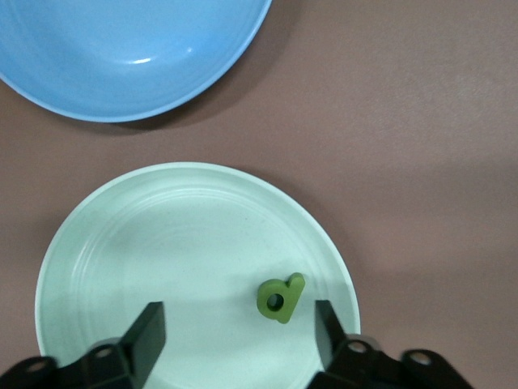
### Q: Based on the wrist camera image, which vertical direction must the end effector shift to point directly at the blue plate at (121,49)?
Up

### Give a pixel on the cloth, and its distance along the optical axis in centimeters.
No cloth in view

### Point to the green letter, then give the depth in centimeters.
(279,297), 20.1 centimeters

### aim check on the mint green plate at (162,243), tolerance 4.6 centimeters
No

